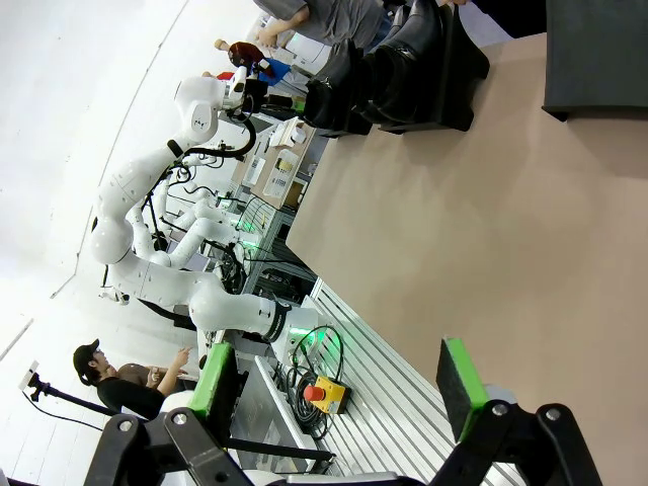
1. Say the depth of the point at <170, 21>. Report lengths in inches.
124.8 in
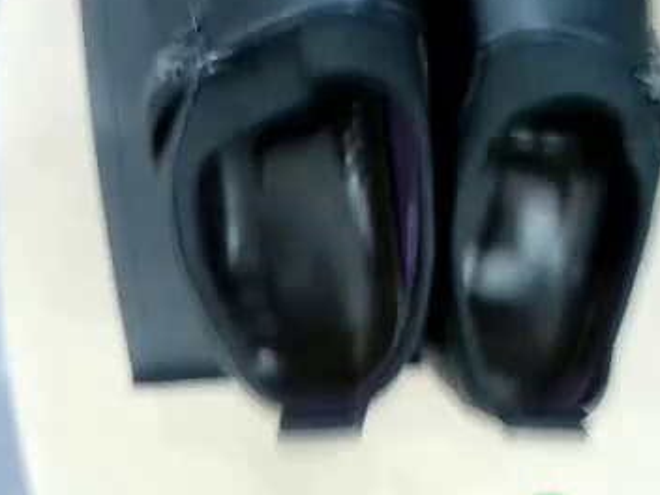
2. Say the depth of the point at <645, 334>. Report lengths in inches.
13.8 in
